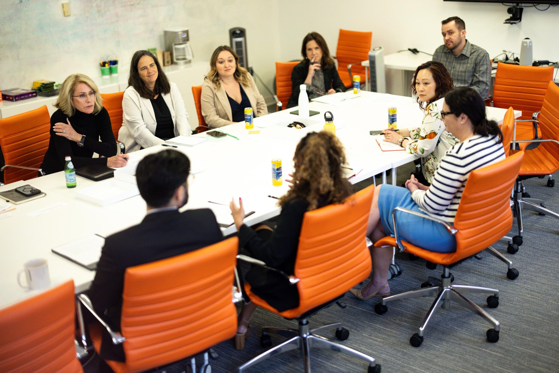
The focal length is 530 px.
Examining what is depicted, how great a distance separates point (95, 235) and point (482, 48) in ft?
14.7

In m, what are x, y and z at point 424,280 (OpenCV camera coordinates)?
(0.89, 0.57, 3.27)

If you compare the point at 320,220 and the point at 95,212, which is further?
the point at 95,212

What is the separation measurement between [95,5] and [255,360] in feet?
14.9

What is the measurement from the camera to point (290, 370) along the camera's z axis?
257 centimetres

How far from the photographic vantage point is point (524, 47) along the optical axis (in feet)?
16.8

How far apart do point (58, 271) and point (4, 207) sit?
883 mm

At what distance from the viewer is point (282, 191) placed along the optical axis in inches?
112

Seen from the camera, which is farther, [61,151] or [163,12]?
[163,12]

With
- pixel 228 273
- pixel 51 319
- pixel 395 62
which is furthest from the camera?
pixel 395 62

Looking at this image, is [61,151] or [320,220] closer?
[320,220]

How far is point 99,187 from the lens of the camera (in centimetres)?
296

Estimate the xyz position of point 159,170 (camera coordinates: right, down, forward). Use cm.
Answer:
(-43, -6, 193)

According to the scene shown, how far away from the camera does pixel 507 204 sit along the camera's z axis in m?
2.68

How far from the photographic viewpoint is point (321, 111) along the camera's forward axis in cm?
433

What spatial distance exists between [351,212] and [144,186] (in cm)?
82

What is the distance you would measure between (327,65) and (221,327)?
12.0ft

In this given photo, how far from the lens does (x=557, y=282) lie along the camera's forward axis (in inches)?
123

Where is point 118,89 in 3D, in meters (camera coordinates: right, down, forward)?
(-1.64, -0.99, 5.46)

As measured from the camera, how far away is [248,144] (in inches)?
145

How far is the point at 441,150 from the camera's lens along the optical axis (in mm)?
3279

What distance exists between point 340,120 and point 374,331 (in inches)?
69.1

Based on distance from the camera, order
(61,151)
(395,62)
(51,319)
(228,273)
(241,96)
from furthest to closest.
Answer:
(395,62)
(241,96)
(61,151)
(228,273)
(51,319)
